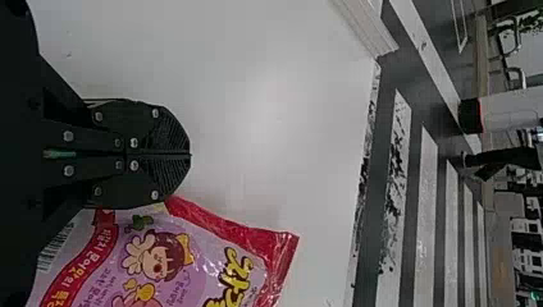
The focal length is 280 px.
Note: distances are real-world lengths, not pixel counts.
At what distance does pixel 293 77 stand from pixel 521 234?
9.09 metres

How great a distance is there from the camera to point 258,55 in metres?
0.31

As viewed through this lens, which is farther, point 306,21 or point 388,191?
point 388,191

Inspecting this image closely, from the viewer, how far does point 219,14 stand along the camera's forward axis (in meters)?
0.28

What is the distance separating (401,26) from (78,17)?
3283 mm

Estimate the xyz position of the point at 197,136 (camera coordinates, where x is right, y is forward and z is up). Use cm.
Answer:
(-7.0, 24.9, 1.4)

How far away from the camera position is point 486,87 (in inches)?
234.58

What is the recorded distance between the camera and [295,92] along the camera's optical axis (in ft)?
1.16

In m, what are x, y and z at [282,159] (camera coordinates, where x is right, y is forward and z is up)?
(0.008, 0.323, -0.008)

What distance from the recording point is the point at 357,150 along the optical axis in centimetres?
44.9

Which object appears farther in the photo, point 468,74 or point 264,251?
point 468,74

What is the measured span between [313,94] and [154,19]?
21.5 centimetres

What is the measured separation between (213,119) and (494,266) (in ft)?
22.27

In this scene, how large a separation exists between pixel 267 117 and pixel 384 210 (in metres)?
2.14

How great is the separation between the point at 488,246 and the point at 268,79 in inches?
254.54

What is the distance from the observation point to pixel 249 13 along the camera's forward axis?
0.31 meters

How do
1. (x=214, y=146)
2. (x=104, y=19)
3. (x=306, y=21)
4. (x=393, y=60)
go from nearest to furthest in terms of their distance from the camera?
1. (x=104, y=19)
2. (x=214, y=146)
3. (x=306, y=21)
4. (x=393, y=60)

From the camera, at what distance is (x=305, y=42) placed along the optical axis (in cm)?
37.9

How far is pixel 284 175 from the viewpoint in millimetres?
324

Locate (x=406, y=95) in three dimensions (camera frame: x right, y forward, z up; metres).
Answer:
(1.317, 2.793, 0.576)

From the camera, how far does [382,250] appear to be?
6.939 ft

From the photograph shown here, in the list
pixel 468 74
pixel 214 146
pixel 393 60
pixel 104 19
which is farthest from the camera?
pixel 468 74

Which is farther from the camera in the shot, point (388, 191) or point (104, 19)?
point (388, 191)
